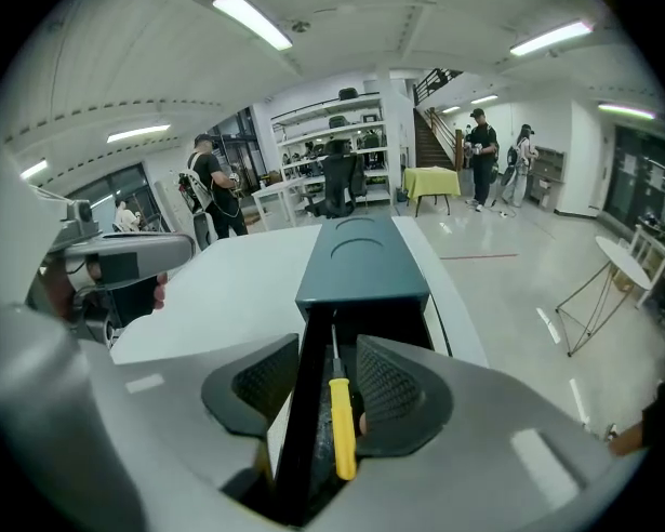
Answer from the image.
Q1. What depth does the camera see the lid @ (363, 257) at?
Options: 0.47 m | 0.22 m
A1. 0.22 m

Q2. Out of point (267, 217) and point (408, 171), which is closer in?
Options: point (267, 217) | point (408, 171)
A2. point (408, 171)

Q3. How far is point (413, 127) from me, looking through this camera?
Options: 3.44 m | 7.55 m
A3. 3.44 m

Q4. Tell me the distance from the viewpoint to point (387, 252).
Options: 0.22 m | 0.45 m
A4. 0.22 m

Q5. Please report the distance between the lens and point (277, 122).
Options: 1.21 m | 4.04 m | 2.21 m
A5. 2.21 m

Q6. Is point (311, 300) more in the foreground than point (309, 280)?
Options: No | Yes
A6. Yes

